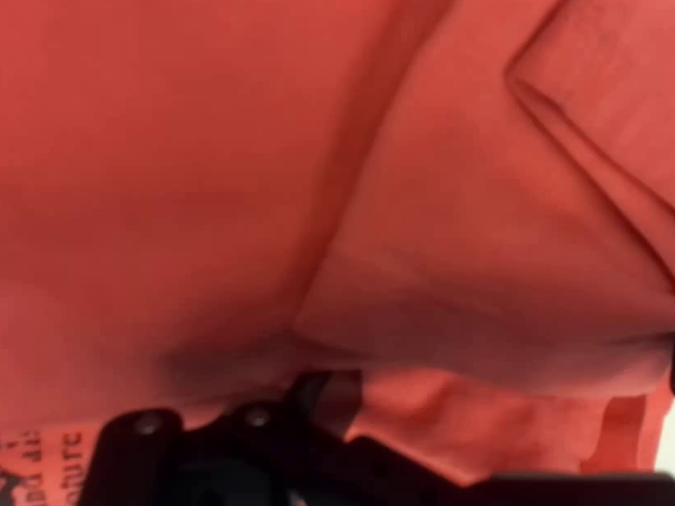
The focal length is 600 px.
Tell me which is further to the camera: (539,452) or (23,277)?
(539,452)

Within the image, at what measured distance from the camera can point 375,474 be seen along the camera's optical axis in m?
0.088

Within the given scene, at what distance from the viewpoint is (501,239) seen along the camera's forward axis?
0.138 metres

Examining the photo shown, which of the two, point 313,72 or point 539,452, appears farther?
point 539,452

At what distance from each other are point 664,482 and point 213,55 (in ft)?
0.373

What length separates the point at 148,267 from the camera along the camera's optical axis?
0.455ft

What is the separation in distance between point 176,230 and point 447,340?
0.070 metres

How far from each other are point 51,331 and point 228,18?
0.079 m

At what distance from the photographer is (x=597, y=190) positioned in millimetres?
137

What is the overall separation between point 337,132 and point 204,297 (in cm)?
4.9

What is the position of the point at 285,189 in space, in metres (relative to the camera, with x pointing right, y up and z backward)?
(-0.011, 0.014, -0.138)

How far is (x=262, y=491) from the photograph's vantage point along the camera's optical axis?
116mm

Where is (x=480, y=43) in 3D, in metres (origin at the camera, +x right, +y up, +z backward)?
(0.031, 0.045, -0.128)

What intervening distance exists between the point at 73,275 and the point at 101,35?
2.02 inches

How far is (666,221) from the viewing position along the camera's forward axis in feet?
0.446

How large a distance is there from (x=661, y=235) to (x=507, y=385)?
0.176ft

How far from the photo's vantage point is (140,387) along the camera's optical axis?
14.9 centimetres

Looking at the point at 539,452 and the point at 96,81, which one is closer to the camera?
the point at 96,81

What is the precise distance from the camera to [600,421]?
0.167 metres

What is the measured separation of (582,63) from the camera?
127 mm

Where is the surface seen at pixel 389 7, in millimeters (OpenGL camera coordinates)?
(11, 51, -125)
